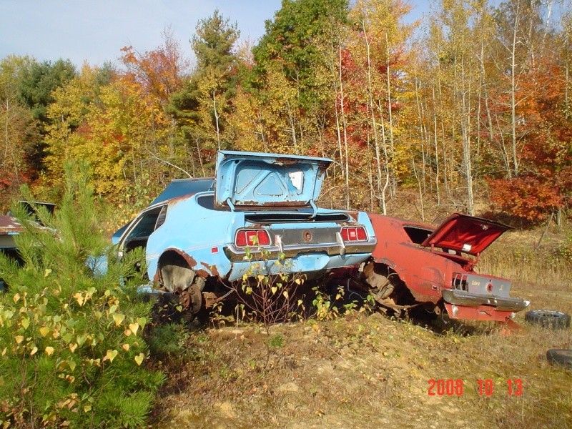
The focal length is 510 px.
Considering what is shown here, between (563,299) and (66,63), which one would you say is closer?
(563,299)

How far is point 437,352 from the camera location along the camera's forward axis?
608 centimetres

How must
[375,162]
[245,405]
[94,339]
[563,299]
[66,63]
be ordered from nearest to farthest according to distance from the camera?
[94,339]
[245,405]
[563,299]
[375,162]
[66,63]

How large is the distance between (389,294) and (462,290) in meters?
1.06

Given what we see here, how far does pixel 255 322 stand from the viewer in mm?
6172

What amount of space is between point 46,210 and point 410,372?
3848 millimetres

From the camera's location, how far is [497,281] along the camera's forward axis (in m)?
6.55

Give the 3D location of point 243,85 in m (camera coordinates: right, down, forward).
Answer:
(-2.20, -6.67, 26.42)

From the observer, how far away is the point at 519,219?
21312 millimetres

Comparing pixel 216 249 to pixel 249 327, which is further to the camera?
pixel 249 327

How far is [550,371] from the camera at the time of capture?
5742 millimetres

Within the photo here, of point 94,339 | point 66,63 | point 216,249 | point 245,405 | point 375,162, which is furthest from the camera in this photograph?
point 66,63

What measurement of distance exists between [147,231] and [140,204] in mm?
3099

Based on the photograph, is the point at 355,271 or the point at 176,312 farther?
the point at 355,271

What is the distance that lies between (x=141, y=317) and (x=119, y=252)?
2.28ft

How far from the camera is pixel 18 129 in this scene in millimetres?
33219

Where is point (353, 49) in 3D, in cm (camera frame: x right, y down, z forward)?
(269, -657, 2038)

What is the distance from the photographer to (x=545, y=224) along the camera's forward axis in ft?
66.7

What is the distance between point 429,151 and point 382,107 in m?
5.82

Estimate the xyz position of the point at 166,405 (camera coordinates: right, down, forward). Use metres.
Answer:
(-0.97, 1.54, 4.12)

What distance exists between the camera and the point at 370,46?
21.7 metres

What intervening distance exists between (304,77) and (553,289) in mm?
15723

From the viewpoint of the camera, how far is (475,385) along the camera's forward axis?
5.22 m
